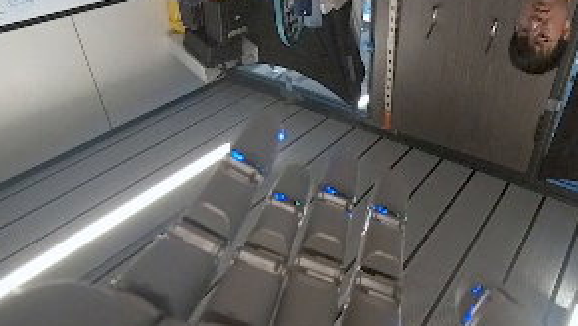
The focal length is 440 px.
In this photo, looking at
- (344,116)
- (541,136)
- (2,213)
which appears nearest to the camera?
(541,136)

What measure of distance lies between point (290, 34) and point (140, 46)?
2.739 feet

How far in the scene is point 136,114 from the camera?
2727mm

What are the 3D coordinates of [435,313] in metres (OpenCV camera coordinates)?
(0.544, 0.511, 1.510)

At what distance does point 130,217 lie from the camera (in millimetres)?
1978

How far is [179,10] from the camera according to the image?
2611mm

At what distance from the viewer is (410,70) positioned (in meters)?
2.23

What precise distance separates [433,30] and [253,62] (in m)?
1.12

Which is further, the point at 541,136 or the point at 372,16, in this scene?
the point at 372,16

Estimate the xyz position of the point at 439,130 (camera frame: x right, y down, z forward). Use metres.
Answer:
(0.795, -0.161, 2.249)

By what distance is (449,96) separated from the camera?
84.25 inches

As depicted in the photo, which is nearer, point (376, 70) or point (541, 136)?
point (541, 136)

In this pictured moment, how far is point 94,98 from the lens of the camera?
2548 mm

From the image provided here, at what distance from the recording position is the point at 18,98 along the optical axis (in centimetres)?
231.7

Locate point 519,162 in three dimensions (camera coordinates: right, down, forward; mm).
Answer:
(1130, -15, 2012)

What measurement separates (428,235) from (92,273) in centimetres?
138.0

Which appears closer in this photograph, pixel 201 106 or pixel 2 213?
pixel 2 213

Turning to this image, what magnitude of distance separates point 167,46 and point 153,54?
0.312ft

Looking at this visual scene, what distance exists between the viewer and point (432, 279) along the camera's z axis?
163.6cm

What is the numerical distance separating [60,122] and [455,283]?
200.6 centimetres

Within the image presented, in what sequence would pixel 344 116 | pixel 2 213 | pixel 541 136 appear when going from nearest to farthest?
1. pixel 541 136
2. pixel 2 213
3. pixel 344 116

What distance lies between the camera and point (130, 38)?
259.5 cm

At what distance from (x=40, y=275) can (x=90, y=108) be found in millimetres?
980
